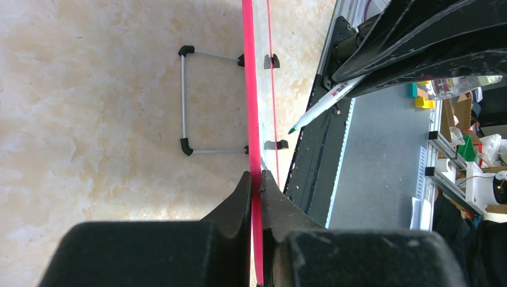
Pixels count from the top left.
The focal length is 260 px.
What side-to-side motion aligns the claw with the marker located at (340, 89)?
Looks like 6.4 cm right.

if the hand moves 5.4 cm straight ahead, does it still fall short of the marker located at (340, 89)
yes

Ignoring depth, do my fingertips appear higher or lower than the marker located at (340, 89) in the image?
The fingertips are lower in the image.

